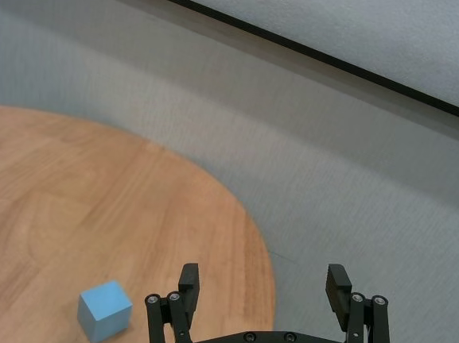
1. For a two-finger grasp, how wide is the blue block (cm)? Reply in plain English.
The breadth of the blue block is about 4.4 cm.
